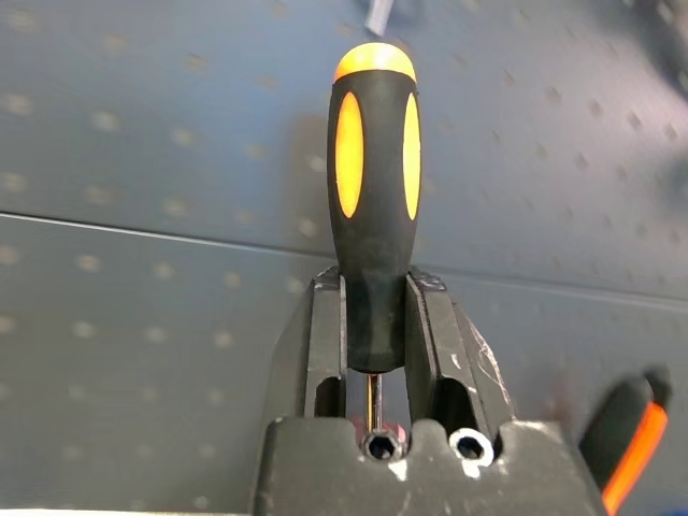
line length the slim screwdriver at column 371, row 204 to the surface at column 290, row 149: 61 mm.
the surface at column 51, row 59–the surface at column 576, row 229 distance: 222 mm.
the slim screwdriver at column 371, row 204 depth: 110 mm.
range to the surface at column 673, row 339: 241 mm.
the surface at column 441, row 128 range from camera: 173 mm.
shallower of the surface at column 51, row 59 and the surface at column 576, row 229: The surface at column 51, row 59.
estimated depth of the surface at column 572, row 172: 197 mm.
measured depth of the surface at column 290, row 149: 158 mm.
